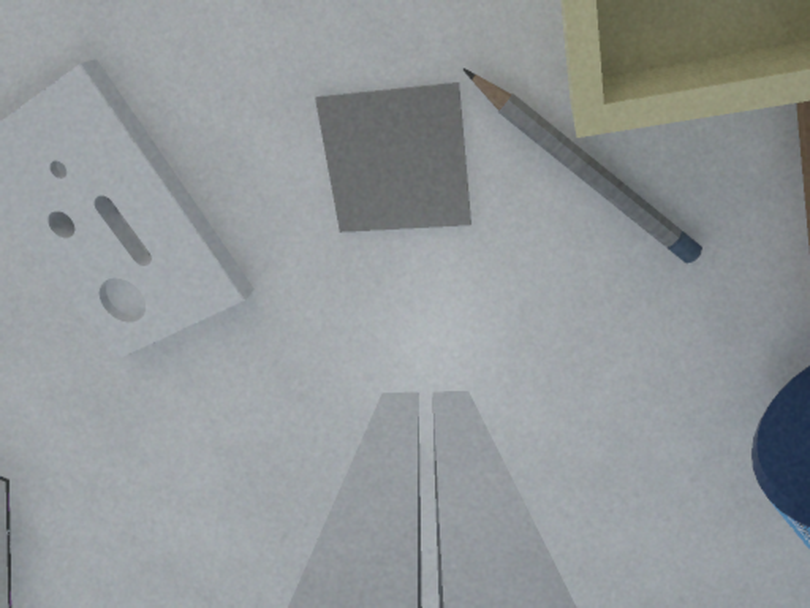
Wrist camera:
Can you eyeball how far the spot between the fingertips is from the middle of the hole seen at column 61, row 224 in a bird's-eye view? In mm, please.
172 mm
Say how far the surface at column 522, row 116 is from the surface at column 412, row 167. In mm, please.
44 mm
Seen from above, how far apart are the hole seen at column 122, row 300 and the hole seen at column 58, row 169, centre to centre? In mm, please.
59 mm
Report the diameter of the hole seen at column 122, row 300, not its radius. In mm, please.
21 mm
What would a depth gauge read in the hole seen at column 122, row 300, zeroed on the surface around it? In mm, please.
5 mm
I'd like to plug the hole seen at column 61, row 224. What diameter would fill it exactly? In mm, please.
12 mm
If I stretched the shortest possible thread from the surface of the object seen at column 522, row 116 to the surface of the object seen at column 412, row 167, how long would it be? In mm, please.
5 mm
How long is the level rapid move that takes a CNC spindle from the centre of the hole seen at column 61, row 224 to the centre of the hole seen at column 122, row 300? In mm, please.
39 mm
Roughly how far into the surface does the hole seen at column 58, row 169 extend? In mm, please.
4 mm
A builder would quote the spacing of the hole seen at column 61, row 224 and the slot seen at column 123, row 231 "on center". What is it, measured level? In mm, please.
28 mm
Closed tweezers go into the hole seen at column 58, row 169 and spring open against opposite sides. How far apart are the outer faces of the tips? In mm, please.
7 mm
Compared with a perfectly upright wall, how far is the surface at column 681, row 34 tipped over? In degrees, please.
90°
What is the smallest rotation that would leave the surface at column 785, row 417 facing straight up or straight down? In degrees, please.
90°
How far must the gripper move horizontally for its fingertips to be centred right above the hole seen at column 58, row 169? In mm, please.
166 mm
